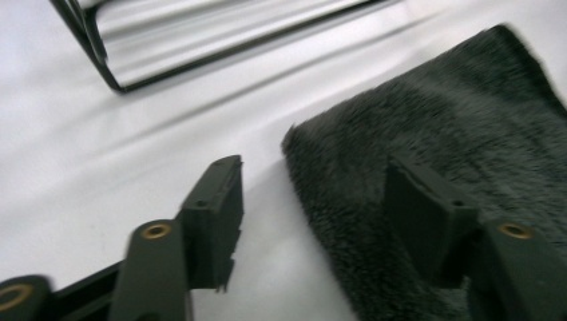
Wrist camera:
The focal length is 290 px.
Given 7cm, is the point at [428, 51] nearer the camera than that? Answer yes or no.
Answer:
no
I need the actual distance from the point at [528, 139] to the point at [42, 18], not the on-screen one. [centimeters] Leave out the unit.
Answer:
23.7
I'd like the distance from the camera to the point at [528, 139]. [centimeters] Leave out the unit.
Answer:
12.7
